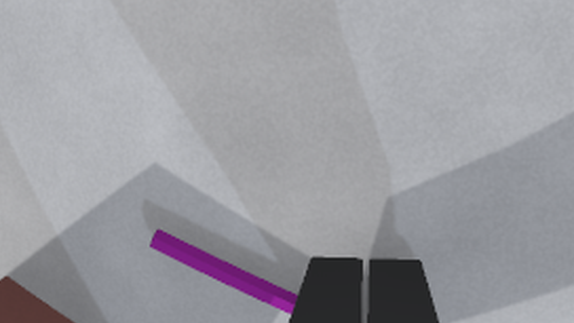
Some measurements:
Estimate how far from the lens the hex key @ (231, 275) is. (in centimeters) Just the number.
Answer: 11.5
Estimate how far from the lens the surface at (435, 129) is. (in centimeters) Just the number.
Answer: 10.6
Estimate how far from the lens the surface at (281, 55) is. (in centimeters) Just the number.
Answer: 10.8
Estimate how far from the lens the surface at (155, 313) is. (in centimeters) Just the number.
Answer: 12.5
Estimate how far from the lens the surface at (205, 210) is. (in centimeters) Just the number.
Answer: 11.7
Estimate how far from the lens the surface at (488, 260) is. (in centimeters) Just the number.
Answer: 10.9
